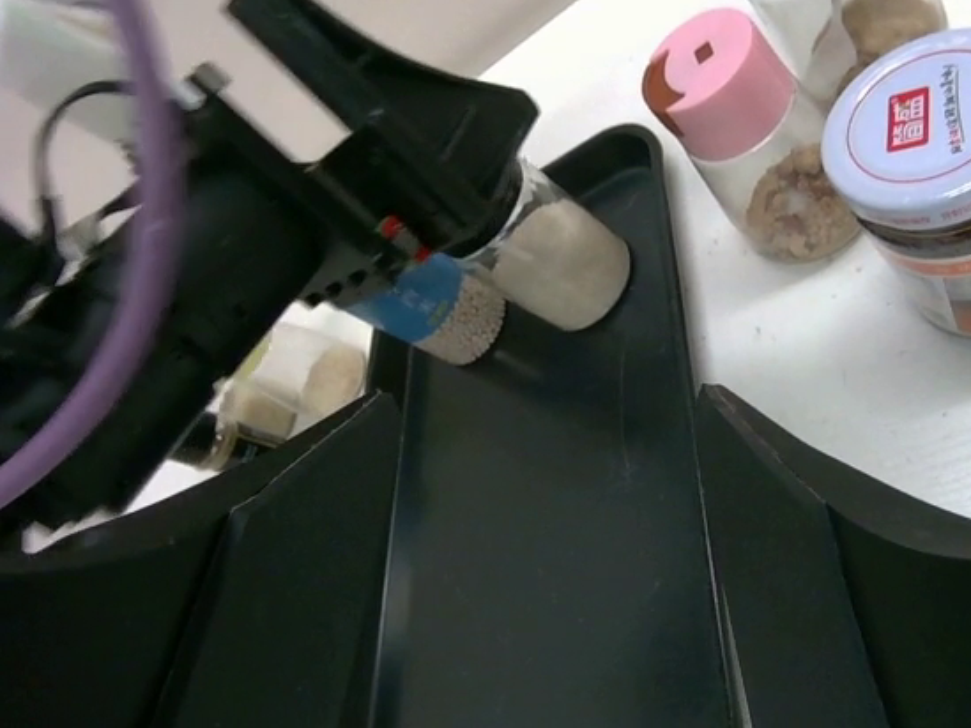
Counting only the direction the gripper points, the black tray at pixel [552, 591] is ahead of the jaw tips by 29 mm.
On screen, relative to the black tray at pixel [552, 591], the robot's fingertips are higher.
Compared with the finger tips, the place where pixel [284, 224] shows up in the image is higher.
